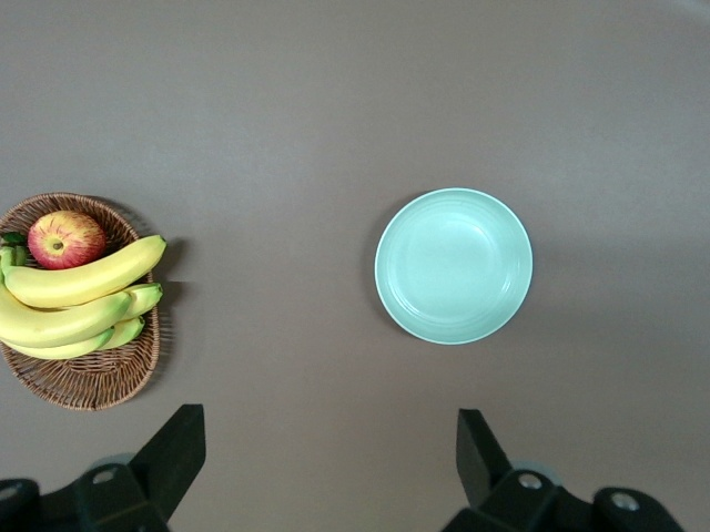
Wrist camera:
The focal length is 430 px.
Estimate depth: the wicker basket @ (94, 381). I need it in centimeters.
57.3 centimeters

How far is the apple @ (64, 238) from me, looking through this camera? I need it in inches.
19.1 inches

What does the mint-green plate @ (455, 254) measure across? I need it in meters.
0.198 meters

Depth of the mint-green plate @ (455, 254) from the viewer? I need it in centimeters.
55.9 centimeters

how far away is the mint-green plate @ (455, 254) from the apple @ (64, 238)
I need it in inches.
18.3 inches

